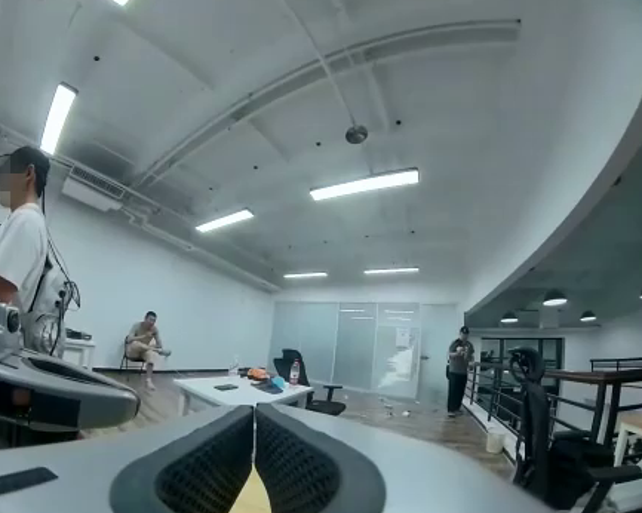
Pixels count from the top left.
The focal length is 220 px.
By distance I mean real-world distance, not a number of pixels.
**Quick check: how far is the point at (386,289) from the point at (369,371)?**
2.19 m

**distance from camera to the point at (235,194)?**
4.03 m

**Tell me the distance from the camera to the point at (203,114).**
2.25 m

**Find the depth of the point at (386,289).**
6.22 m

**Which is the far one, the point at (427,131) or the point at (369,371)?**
the point at (369,371)

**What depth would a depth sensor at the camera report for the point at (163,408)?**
1.92 m

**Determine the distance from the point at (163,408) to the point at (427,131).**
4.86 m

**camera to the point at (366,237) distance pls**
5.79 m

